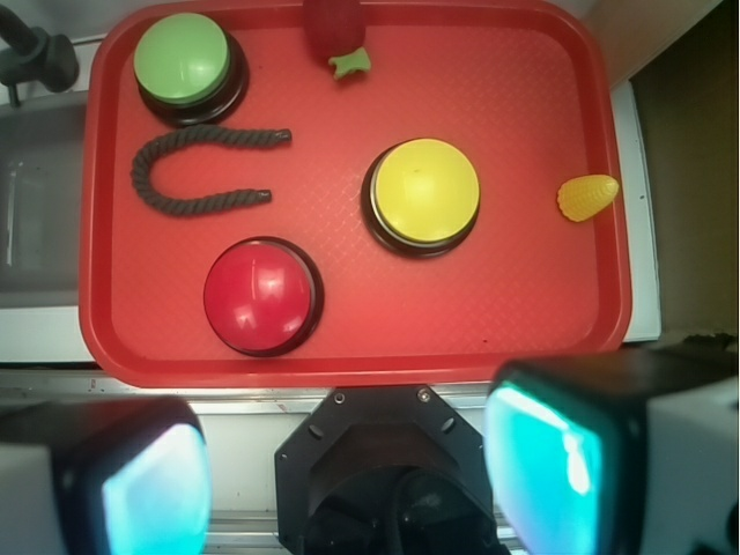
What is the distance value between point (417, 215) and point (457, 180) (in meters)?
0.036

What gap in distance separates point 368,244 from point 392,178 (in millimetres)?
55

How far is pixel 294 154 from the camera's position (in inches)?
11.46

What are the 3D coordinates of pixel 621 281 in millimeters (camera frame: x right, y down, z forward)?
(203, -1, 277)

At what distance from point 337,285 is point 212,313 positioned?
91 mm

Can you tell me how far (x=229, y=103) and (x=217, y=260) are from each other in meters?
0.124

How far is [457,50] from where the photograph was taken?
299mm

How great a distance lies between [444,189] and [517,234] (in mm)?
79

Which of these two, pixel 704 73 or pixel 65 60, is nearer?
pixel 704 73

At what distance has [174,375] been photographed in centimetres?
26.7

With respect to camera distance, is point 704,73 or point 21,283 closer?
point 704,73

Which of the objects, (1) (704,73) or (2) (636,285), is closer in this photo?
(1) (704,73)

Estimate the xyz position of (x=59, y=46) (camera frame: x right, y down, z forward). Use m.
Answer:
(-0.230, -0.187, 0.271)

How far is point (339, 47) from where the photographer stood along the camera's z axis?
27.3 centimetres

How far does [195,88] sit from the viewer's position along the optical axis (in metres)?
0.262

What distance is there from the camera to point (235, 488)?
27.6 centimetres

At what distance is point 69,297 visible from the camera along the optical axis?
0.282m

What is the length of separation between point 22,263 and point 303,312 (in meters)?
0.235

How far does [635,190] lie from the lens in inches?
11.94

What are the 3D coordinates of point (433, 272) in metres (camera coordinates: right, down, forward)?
(0.062, -0.008, 0.288)

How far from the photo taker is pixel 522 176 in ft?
0.963
